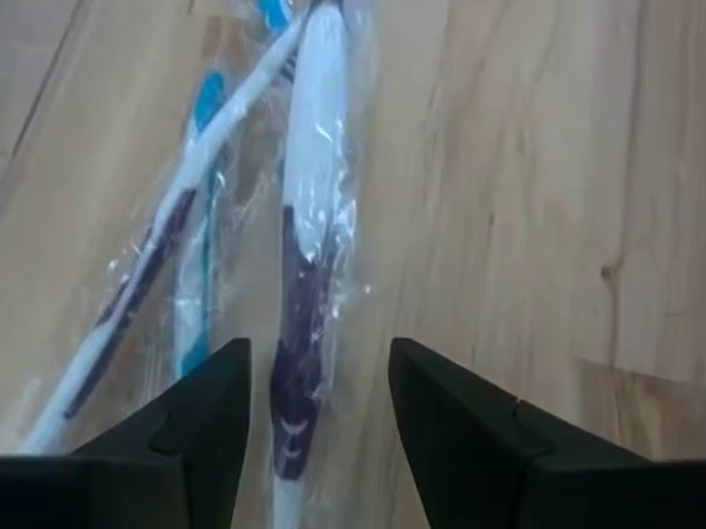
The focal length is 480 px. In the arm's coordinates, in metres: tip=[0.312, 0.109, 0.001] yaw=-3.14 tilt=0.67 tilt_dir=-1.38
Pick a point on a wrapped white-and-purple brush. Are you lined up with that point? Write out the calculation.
Wrapped white-and-purple brush: at (302, 294)
Spot straight below the gripper: (332, 358)
Error right in the image: about -0.007 m
Error up in the image: about 0.015 m
Image right, in the arm's axes = (cos(yaw), sin(yaw)) = (cos(-3.14), sin(-3.14)) = (-1.000, -0.002)
Image up, in the arm's axes = (-sin(yaw), cos(yaw)) = (0.002, -1.000)
Move = error right * image right + error up * image up = -0.007 * (-1.000, -0.002) + 0.015 * (0.002, -1.000) = (0.007, -0.015) m
Goal = tip + move = (0.312, 0.109) + (0.007, -0.015) = (0.319, 0.094) m
Distance to move = sqrt(0.007^2 + (-0.015)^2) = 0.017 m
Lined up (within 0.02 m)? 0.017 < 0.02, so yes
